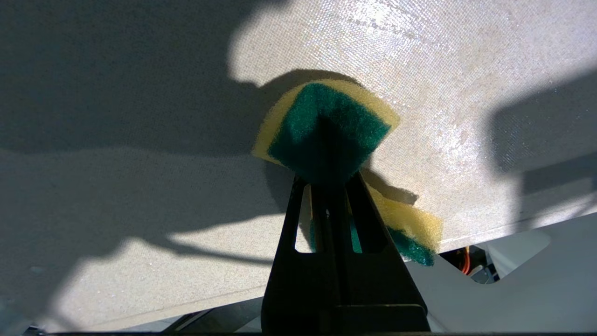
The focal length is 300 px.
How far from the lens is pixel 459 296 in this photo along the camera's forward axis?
20.6cm

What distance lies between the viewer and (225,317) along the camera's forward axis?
341mm

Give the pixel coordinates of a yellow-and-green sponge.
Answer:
[326, 129]

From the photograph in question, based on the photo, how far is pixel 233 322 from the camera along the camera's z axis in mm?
345

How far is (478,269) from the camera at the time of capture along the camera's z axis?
1.213 feet

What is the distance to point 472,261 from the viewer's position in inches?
14.69

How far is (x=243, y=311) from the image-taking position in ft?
1.124
